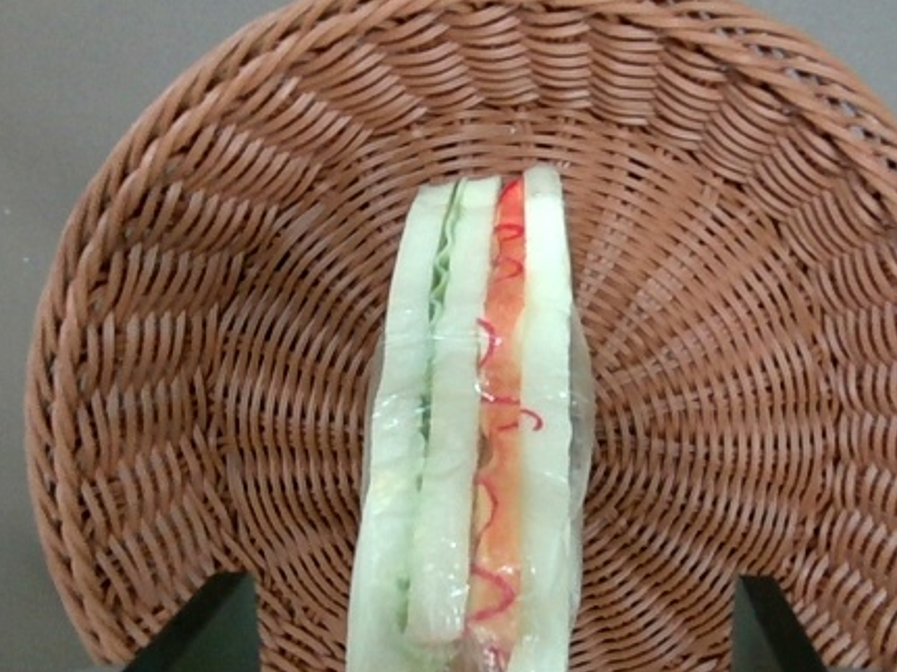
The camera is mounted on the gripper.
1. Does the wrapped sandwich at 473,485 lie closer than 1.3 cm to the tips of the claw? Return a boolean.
false
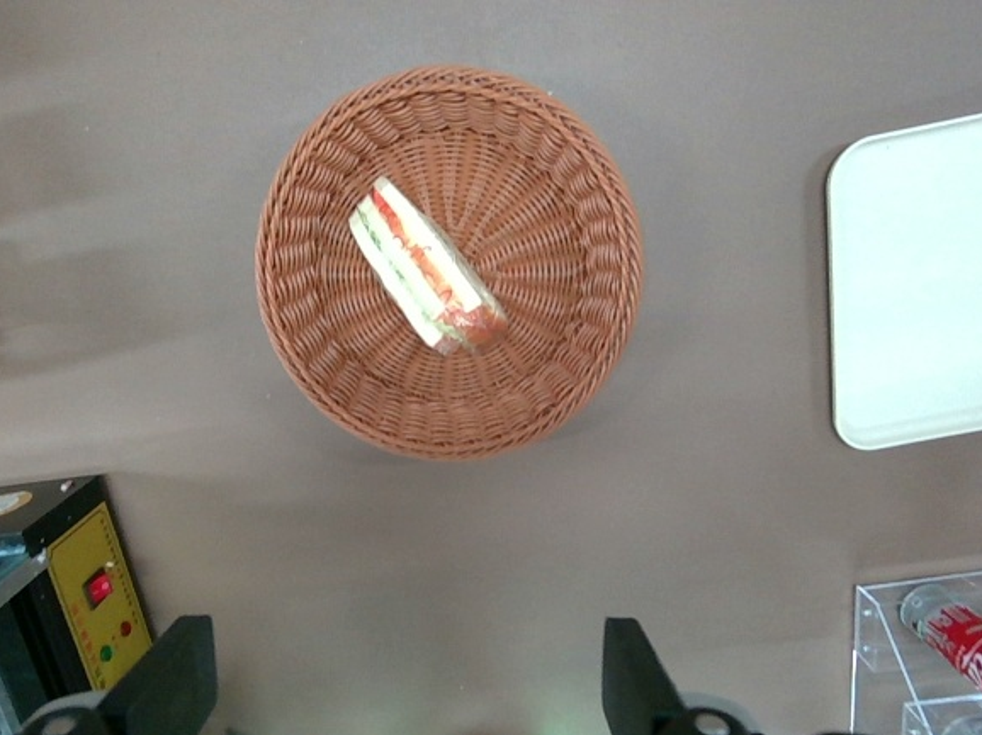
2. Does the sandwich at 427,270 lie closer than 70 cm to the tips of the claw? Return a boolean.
true
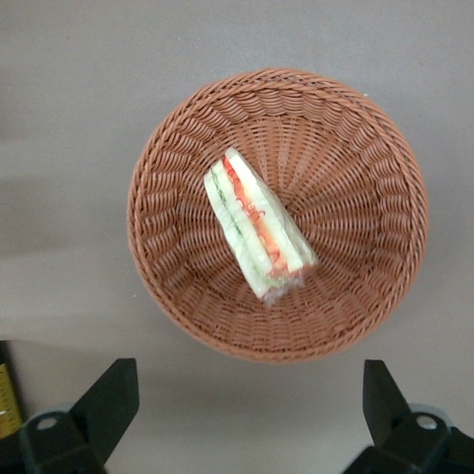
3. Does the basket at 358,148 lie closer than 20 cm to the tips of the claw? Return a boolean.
false
